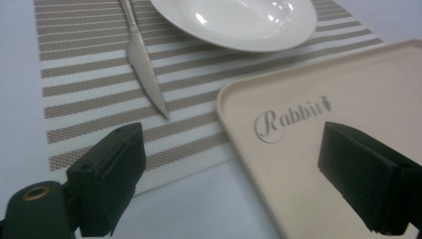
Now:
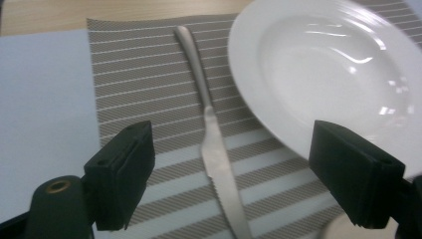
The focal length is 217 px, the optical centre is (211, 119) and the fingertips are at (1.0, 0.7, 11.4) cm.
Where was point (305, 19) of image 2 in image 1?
out of view
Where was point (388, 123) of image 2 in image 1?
[274, 27]
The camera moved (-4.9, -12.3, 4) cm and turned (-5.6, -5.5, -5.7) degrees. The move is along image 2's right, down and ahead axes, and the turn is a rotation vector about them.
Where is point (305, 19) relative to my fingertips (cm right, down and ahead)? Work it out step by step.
In image 1: out of view, so can't triangulate
Estimated depth ≈ 24.0 cm
Right of the camera ≈ 10.5 cm
Down from the camera ≈ -11.2 cm
Offset = (right, down, depth) - fingertips = (10.5, -11.2, 24.0) - (1.0, 0.7, 11.4) = (9.5, -11.9, 12.6) cm
Would the fingertips close on that exact spot? no
